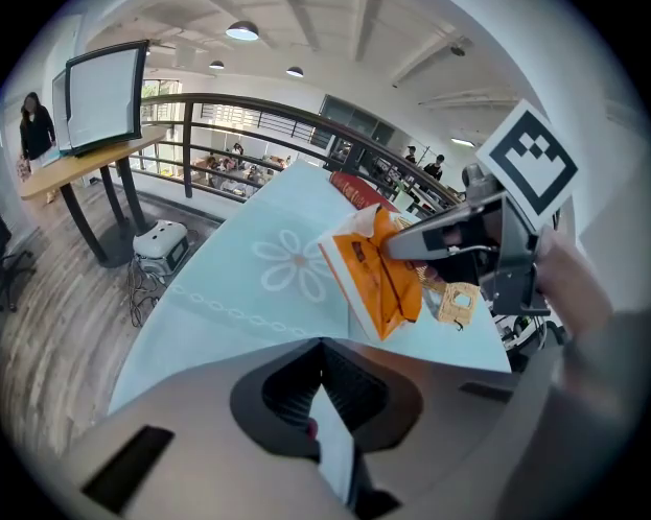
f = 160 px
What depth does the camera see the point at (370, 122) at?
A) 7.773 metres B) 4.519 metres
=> B
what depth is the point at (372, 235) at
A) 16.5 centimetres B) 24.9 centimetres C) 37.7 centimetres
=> A
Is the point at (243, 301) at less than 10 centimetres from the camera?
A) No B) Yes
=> A
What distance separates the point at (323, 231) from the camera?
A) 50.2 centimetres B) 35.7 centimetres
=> B
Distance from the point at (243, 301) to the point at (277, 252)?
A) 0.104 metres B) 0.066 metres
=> A
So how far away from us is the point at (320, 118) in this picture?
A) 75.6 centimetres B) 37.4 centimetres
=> A
